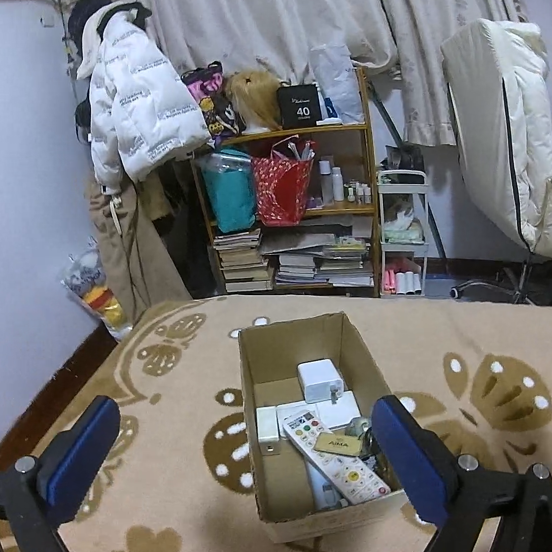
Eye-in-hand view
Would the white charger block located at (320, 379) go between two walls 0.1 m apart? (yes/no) yes
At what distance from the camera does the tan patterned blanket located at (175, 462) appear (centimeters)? 36
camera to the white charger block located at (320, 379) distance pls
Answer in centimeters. 38
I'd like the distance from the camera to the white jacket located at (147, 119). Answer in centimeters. 73
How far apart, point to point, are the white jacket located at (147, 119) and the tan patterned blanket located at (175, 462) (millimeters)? 865
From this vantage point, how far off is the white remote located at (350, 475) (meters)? 0.26
